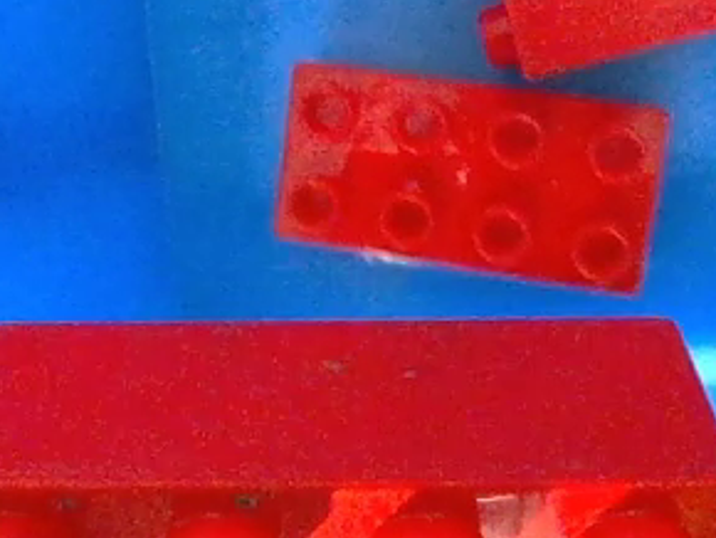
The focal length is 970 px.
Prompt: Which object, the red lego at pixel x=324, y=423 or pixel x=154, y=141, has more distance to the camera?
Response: pixel x=154, y=141

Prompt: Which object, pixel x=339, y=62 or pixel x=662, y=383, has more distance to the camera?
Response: pixel x=339, y=62

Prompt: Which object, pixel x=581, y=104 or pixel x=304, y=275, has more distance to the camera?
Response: pixel x=304, y=275

